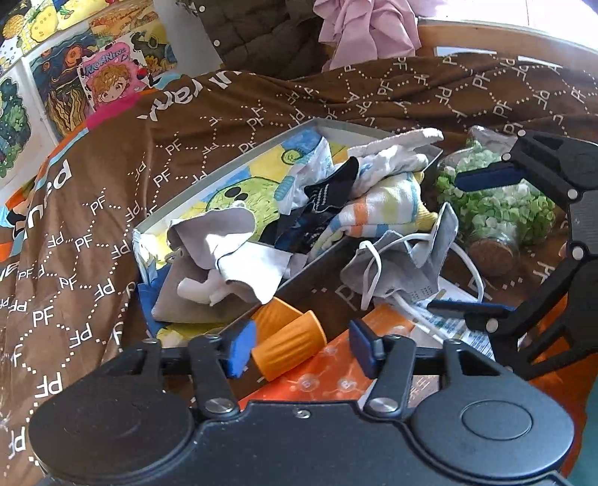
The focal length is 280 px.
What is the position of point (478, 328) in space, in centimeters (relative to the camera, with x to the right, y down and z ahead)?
(9.9, 4.0, 13.2)

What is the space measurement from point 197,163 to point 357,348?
0.433 metres

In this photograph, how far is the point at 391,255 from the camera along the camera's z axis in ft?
0.583

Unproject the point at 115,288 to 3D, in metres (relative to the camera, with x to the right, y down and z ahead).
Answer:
(-0.243, 0.040, 0.303)

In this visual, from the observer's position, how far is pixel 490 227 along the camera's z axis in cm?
20.4

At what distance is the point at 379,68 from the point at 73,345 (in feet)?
2.154

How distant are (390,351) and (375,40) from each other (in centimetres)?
60.7

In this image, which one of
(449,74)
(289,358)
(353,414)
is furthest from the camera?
(449,74)

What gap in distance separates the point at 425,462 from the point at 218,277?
192 millimetres

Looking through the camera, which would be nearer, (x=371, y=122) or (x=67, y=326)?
(x=67, y=326)

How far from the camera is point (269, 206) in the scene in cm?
35.8

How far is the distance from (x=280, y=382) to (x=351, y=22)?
0.632 metres

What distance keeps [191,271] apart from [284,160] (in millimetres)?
260

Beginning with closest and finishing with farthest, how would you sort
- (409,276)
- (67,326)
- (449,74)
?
(409,276)
(67,326)
(449,74)

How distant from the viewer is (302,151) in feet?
1.420

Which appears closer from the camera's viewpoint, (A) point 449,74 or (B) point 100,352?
(B) point 100,352

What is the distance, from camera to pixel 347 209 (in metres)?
0.228

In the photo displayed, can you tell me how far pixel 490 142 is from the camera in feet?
0.813

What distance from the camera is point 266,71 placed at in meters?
0.669

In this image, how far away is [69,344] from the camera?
21.9cm

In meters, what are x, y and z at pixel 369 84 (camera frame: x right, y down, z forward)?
(0.129, -0.333, 0.451)

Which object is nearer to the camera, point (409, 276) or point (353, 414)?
point (353, 414)

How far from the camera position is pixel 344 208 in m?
0.235
